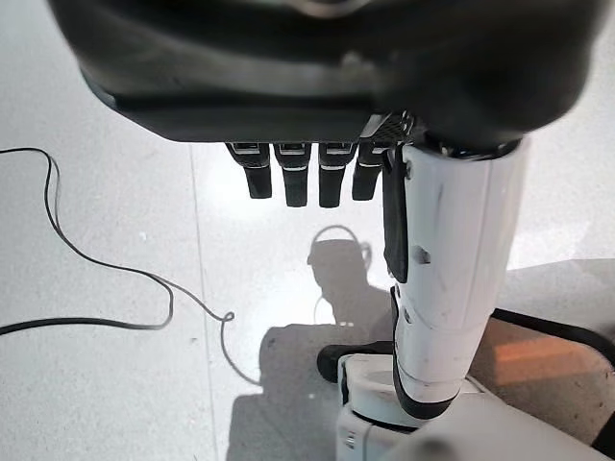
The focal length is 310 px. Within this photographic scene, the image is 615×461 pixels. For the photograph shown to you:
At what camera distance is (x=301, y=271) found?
54.8cm

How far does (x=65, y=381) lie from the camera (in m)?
0.53

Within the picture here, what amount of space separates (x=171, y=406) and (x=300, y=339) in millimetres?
233

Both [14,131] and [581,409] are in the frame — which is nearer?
[581,409]

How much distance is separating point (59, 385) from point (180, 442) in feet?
0.79

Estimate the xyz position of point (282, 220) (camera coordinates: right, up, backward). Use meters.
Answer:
(-0.063, 0.010, -0.576)

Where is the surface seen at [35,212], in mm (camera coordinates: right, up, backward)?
(-558, 26, -620)

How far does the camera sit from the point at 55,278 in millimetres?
582

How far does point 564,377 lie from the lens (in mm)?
467

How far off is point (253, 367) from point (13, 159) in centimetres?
66.7

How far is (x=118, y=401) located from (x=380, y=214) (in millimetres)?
543

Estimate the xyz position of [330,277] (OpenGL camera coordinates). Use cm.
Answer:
(2.4, -8.9, -54.1)

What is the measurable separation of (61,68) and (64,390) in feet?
2.24

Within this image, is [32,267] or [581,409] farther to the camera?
[32,267]

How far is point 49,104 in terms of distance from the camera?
2.253 ft

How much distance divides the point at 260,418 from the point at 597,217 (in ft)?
2.14

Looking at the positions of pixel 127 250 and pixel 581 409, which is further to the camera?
pixel 127 250

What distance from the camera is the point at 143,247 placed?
583 millimetres

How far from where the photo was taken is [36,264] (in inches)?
23.30

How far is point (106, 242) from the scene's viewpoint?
0.59m

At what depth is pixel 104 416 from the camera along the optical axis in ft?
1.68
